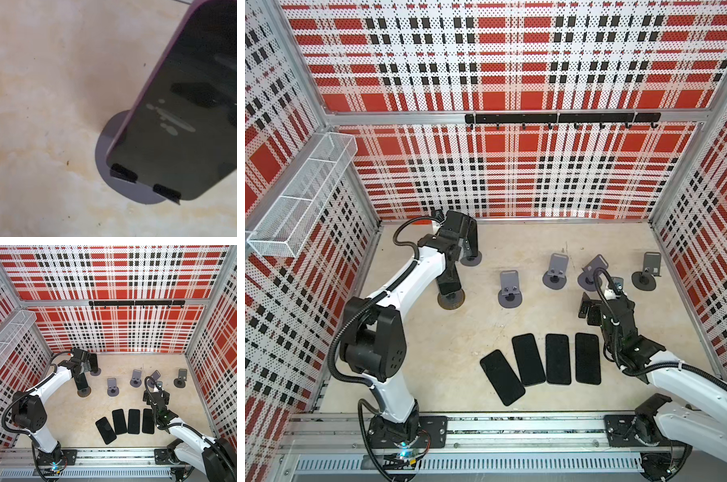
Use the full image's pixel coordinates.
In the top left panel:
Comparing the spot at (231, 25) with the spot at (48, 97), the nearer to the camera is the spot at (231, 25).
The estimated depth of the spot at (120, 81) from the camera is 0.321 m.
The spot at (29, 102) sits 0.291 m from the camera.
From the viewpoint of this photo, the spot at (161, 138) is 0.203 m away.
